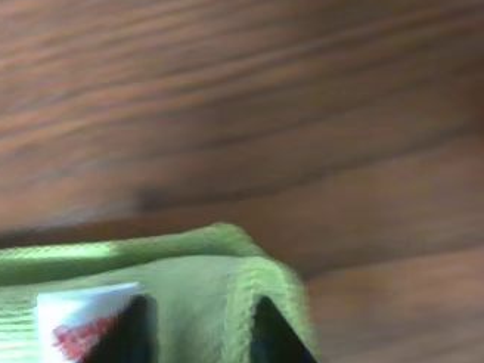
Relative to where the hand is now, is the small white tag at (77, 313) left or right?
Left for the small white tag at (77, 313).
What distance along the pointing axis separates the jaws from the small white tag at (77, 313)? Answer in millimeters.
Around 23 millimeters forward.
